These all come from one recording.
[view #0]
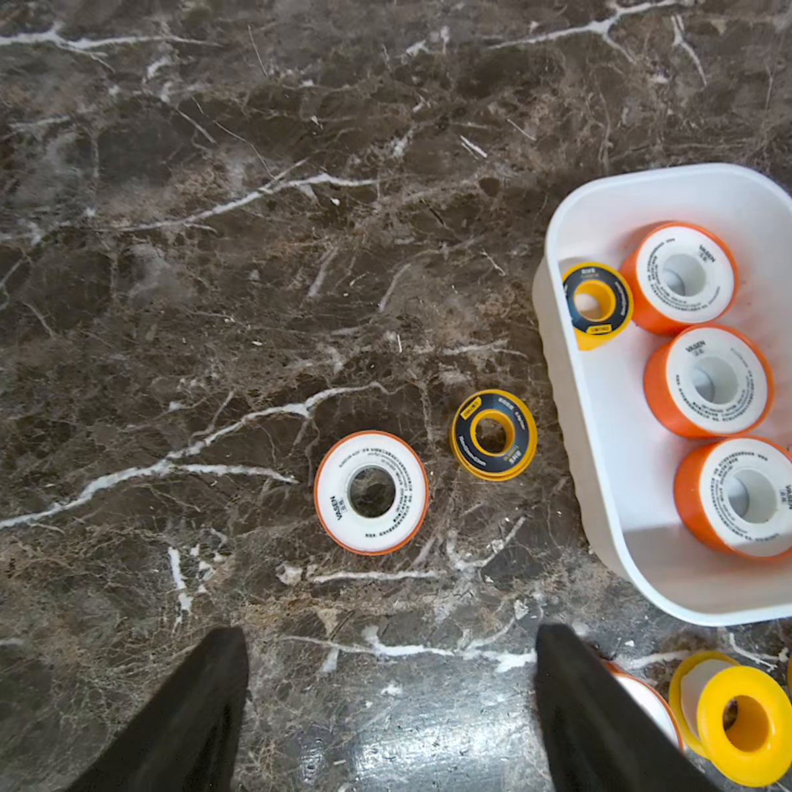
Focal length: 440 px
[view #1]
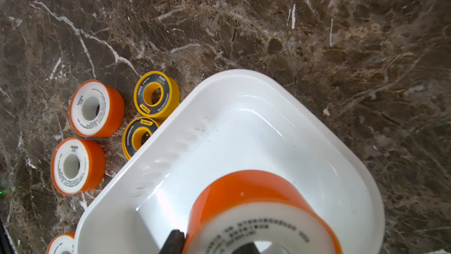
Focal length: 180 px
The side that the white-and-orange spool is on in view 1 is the left.
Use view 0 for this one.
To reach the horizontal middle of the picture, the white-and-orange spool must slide left.
